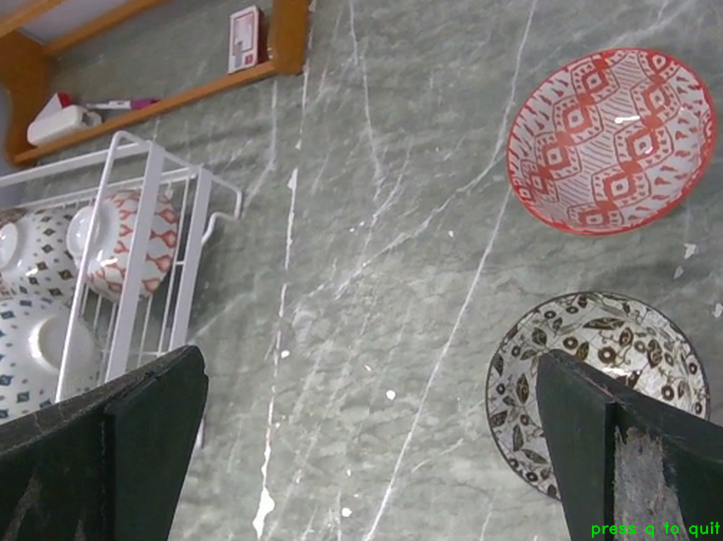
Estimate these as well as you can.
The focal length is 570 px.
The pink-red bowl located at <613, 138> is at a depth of 37.2cm.
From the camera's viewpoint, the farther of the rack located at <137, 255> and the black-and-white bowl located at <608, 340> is the rack.
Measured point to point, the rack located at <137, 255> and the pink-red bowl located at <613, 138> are 37.1cm apart.
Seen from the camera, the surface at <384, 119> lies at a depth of 49.9cm.
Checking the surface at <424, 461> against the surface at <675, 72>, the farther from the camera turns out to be the surface at <424, 461>.
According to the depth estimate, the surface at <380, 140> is 49.5cm from the camera.
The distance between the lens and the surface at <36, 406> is 45.4cm.
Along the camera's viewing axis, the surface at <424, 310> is 42.8cm out.
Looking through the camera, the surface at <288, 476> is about 45.8cm away.
